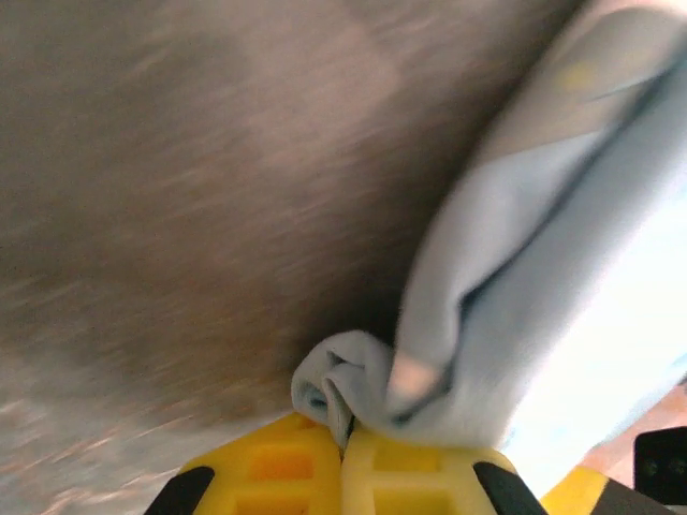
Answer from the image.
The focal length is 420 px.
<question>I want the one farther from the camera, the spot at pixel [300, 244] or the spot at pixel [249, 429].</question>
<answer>the spot at pixel [249, 429]</answer>
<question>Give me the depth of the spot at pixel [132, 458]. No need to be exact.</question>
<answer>81 millimeters</answer>
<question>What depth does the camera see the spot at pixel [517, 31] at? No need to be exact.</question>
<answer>61 millimeters</answer>
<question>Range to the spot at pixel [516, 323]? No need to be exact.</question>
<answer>65 millimeters</answer>
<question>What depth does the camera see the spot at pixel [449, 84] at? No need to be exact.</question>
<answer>61 millimeters</answer>
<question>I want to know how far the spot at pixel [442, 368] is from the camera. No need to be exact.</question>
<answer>68 millimeters</answer>
